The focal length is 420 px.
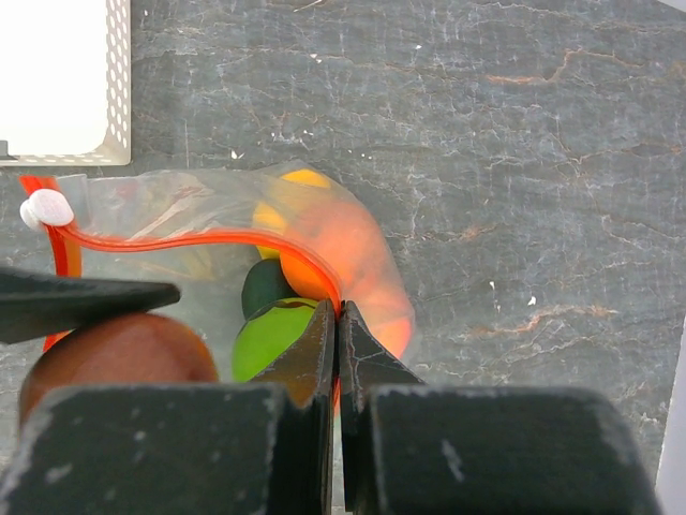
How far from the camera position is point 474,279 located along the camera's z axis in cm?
42.3

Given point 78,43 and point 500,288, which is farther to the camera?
point 500,288

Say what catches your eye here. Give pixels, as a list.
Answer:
- clear zip-top bag (354, 241)

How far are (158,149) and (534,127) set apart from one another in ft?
1.258

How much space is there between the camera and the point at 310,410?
4.2cm

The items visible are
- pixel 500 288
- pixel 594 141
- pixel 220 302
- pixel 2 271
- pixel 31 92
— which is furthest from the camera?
pixel 594 141

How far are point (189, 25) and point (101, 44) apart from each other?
11.9 cm

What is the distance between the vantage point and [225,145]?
0.394m

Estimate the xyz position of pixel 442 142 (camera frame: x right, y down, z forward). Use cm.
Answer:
(10.2, -12.0, 42.8)

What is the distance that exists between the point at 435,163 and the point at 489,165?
5.9 cm

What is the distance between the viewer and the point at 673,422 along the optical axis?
0.445 metres

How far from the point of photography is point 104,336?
0.424 ft

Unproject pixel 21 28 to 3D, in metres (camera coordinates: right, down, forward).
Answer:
(-0.236, -0.169, 0.305)

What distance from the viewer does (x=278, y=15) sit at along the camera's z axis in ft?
1.350

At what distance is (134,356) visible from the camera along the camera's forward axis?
0.413 ft

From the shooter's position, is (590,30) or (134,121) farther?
(590,30)

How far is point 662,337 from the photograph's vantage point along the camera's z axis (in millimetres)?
452

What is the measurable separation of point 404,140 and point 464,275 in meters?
0.149
